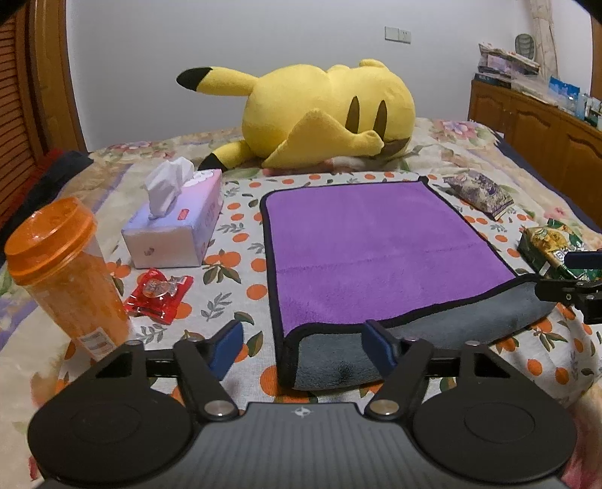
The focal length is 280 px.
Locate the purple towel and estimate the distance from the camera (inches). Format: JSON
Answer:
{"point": [369, 252], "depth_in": 12.4}
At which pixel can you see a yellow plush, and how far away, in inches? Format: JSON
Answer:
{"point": [316, 112], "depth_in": 16.8}
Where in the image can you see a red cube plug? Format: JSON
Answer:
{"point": null}
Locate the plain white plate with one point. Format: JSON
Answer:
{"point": null}
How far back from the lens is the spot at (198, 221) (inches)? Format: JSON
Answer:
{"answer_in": 11.3}
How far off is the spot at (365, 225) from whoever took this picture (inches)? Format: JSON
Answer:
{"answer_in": 14.1}
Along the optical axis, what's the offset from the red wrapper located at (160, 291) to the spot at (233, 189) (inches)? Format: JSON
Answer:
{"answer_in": 8.2}
